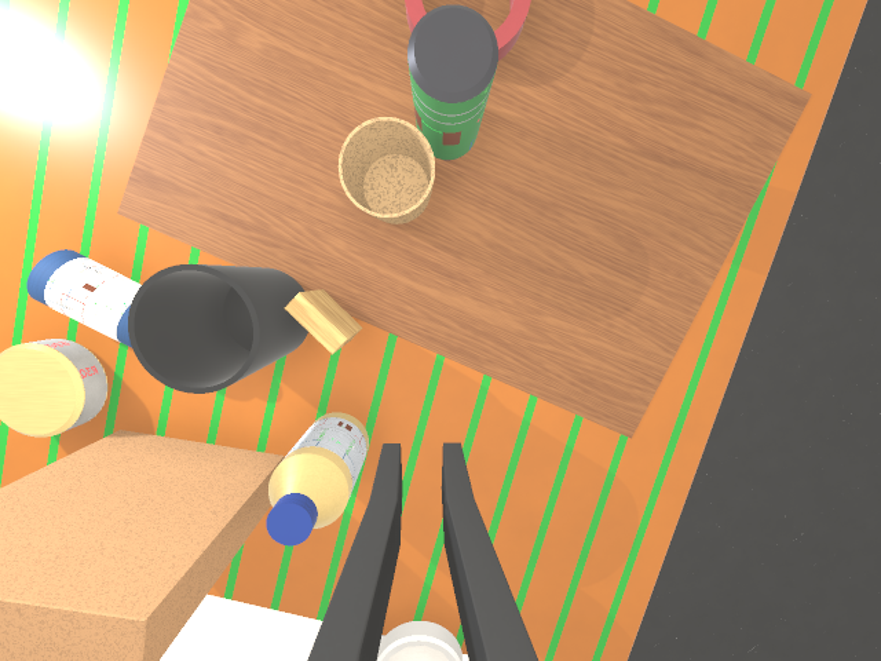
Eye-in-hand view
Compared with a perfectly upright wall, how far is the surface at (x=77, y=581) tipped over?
around 0°
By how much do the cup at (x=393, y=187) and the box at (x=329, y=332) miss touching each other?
around 79 mm
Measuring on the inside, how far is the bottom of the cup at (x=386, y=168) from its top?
around 71 mm
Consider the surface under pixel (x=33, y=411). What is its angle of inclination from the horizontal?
around 0°
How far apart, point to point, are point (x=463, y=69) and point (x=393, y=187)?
around 147 mm
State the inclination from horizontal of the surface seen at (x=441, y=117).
around 90°
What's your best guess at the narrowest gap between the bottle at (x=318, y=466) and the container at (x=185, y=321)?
around 67 mm
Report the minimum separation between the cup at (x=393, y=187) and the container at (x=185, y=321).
around 89 mm
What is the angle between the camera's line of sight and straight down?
around 7°
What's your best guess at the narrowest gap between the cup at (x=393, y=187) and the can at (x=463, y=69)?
around 6 mm
